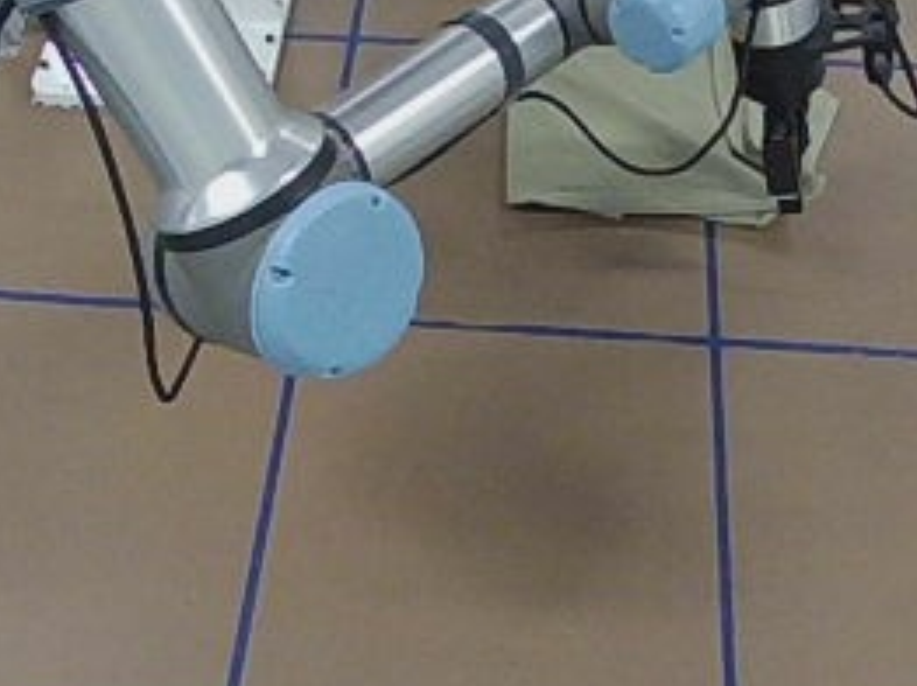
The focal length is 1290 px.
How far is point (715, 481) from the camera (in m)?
1.15
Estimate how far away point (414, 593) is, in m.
1.08
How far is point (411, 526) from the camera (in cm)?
111.9
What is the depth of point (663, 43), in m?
0.94
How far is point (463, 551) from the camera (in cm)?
110.5
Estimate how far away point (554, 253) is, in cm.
129.9
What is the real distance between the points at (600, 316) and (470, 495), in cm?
23.4
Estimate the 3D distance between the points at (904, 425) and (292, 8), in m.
0.82
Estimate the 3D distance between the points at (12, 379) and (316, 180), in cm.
60.0
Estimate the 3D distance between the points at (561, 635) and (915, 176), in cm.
64.3
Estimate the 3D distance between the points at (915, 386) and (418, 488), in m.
0.47
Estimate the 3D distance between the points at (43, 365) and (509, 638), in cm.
51.3
